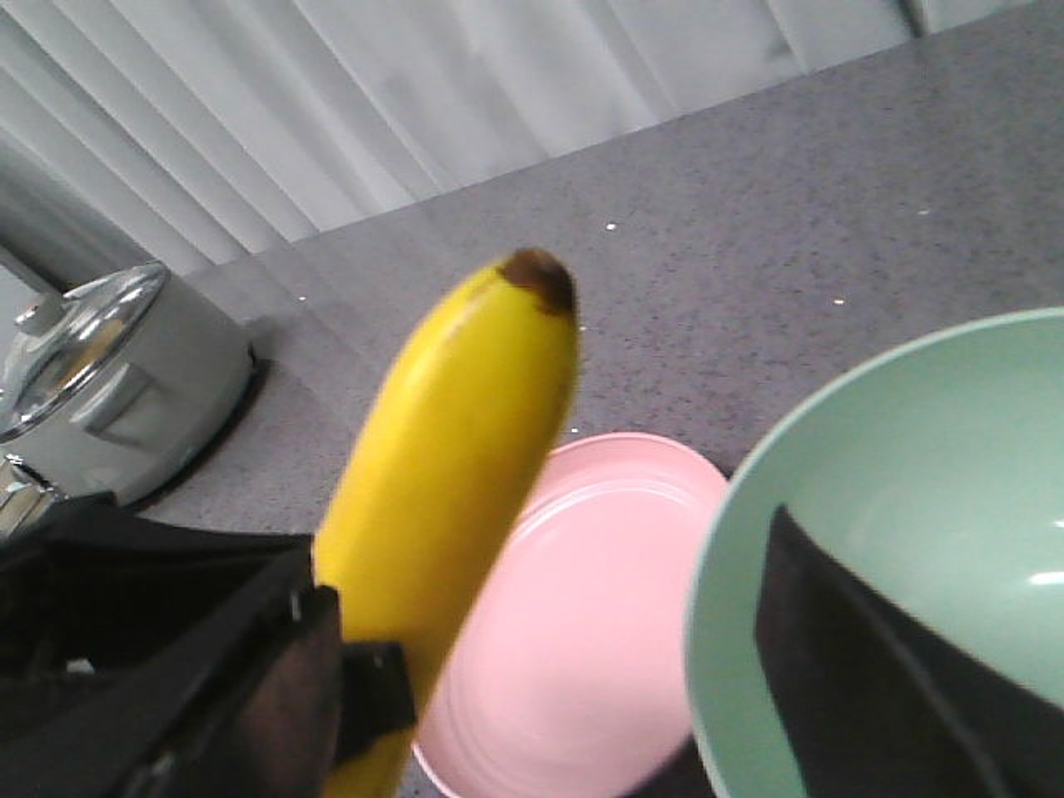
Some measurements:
In the real world, the longest dimension of the banana near x=471, y=408 is about 0.091 m.
Relative to the camera, the banana near x=471, y=408 sits at a depth of 0.157 m.
The true width of the banana near x=471, y=408 is 0.037 m.
